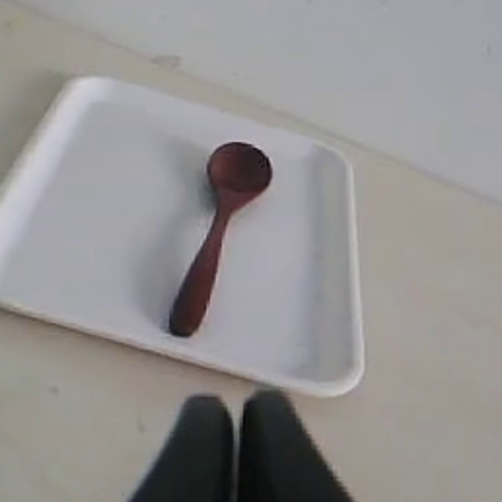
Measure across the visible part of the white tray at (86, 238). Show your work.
Real size ≈ 19.5 cm
Edges: (8, 179), (359, 281)
Apparent size = √((359 - 8)² + (281 - 179)²) = 366 px
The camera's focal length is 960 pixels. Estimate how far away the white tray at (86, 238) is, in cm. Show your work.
Depth = focal length · real size / apparent size = 960 · 19.5 / 366 = 51.1 cm
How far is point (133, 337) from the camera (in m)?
0.43
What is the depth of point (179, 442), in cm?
10.1
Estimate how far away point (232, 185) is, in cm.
56.7
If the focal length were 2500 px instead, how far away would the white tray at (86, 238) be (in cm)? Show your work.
Depth = focal length · real size / apparent size = 2500 · 19.5 / 366 = 133.2 cm
